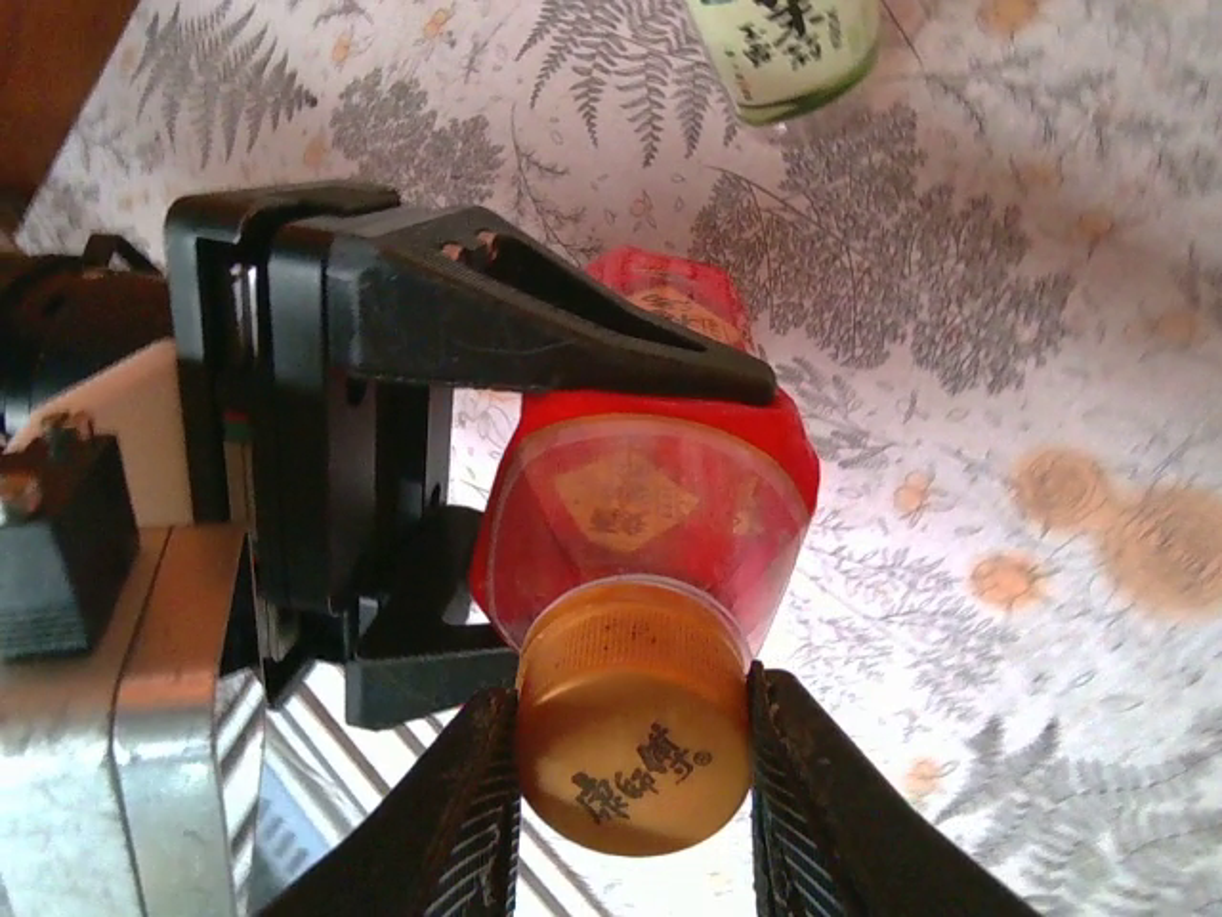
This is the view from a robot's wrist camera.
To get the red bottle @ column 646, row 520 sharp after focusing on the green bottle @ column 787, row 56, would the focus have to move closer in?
yes

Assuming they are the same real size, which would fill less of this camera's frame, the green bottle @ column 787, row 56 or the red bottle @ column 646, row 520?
the green bottle

